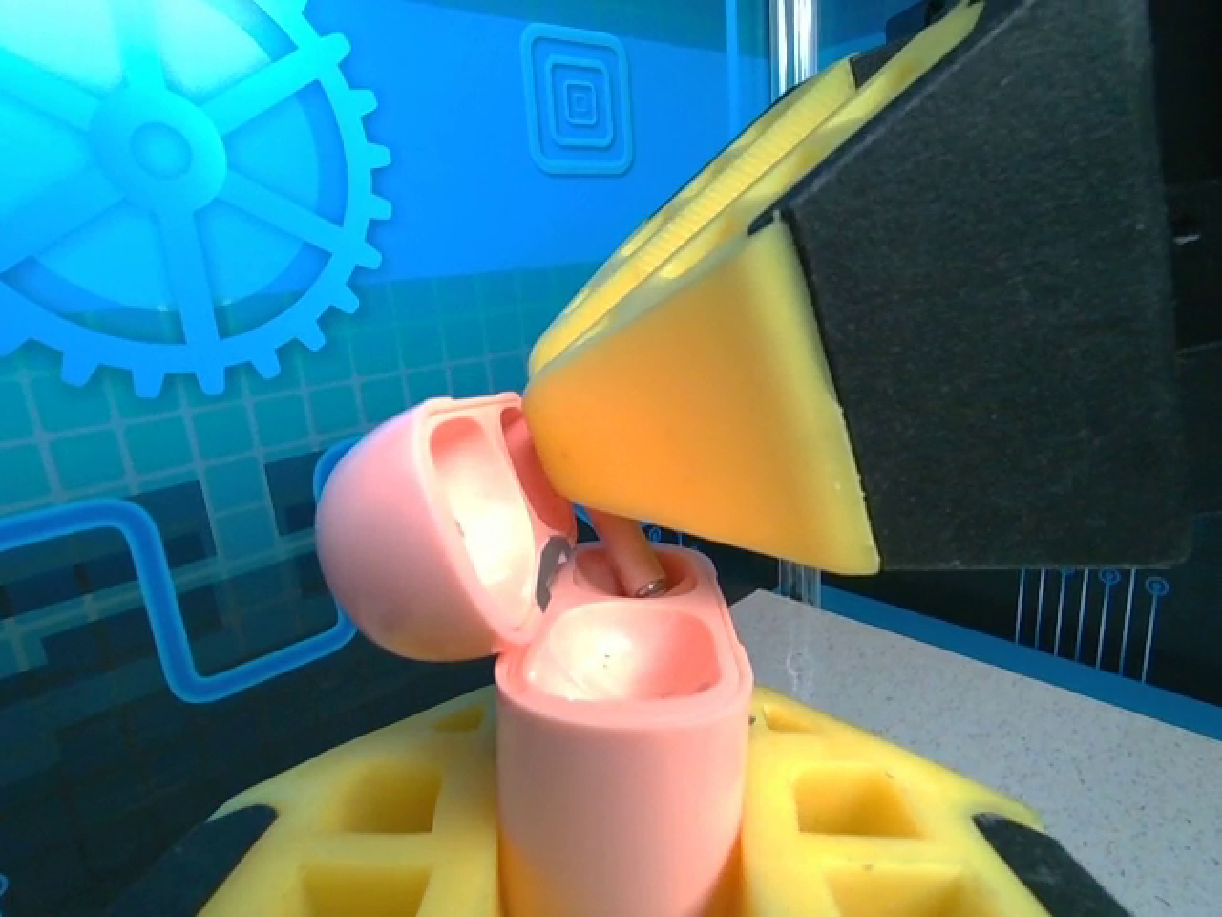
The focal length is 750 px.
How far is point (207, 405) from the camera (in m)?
0.47
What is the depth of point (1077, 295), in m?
0.06
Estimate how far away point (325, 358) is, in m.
0.52
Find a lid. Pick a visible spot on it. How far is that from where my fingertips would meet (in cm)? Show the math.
Where the fingertips would meet: at (620, 730), depth ≈ 9.3 cm
Lid: at (411, 537), depth ≈ 5.7 cm
Ahead = object depth - fingertip depth = 5.7 - 9.3 = -3.6 cm
Right of the fingertips ≈ -1.7 cm
Down from the fingertips ≈ -2.8 cm
Total distance = √(ahead² + right² + down²) = √((-3.6)² + (-1.7)² + (-2.8)²) = 4.9 cm
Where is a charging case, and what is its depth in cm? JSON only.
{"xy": [615, 734], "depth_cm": 5.1}
